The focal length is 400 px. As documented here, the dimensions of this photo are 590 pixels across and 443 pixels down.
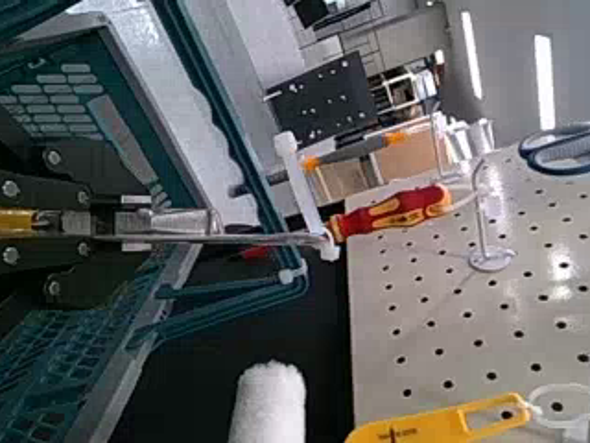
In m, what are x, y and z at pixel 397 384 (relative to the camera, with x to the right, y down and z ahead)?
(0.075, 0.119, 0.285)

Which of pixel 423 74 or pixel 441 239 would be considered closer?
pixel 441 239

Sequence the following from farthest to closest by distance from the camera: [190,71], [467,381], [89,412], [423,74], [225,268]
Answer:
[423,74] → [225,268] → [467,381] → [89,412] → [190,71]

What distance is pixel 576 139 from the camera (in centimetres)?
29.2

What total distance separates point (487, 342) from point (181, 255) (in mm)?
252

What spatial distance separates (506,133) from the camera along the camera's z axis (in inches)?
183.05

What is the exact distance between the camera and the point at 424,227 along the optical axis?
16.99 inches

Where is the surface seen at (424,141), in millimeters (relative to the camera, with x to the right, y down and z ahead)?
(1557, -961, 4705)

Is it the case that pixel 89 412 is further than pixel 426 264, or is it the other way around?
pixel 426 264

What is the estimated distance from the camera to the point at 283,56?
4555mm

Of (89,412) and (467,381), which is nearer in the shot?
(89,412)

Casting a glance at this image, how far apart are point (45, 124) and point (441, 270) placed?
1.277ft

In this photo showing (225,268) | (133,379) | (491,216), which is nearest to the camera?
(133,379)

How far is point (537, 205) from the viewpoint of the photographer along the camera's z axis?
0.39 m

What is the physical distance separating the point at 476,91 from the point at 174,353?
5708 millimetres

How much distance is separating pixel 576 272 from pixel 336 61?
4323 mm

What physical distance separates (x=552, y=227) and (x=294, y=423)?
293mm

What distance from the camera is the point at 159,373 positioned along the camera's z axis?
0.40m

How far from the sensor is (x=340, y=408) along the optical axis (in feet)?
0.97

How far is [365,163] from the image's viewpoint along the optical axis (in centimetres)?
511.7

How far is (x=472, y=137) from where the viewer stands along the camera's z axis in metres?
4.65

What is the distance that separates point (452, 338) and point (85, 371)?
0.847ft

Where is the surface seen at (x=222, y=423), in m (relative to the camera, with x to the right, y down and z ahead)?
(-0.059, 0.165, 0.326)
